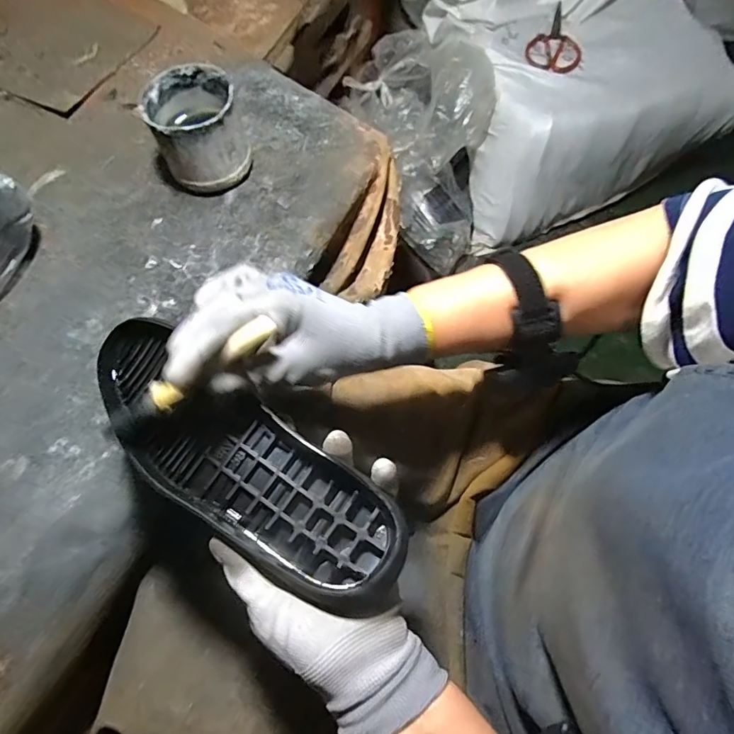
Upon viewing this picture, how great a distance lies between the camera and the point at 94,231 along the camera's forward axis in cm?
50.7

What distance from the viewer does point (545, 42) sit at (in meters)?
0.990

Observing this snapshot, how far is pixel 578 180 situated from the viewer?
1.035 metres

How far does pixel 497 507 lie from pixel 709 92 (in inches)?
44.33

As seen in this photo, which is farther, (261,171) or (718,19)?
(718,19)

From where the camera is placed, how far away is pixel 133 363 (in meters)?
0.360

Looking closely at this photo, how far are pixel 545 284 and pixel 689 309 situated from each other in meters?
0.086

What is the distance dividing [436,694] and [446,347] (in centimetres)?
21.5

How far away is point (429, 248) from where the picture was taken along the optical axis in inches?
40.41

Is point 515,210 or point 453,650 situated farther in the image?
point 515,210

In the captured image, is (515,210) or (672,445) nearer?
(672,445)

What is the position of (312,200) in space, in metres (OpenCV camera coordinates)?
(-0.061, -0.184, 0.512)

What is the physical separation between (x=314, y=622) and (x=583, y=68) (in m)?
1.138

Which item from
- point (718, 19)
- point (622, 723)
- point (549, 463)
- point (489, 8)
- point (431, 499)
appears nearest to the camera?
point (622, 723)

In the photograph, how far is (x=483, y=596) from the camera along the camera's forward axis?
0.408m

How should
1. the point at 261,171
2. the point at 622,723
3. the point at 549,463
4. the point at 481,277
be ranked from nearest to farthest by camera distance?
the point at 622,723, the point at 481,277, the point at 549,463, the point at 261,171

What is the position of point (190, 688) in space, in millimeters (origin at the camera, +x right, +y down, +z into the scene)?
(-154, 281, 403)

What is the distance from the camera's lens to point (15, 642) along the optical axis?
1.222 ft

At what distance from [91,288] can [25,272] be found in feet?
0.263

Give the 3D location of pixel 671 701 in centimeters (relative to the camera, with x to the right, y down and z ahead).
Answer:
(12.1, 13.3, 18.4)

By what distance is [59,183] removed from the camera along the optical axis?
531 millimetres

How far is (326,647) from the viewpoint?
0.264m

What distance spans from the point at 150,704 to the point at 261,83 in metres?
0.671
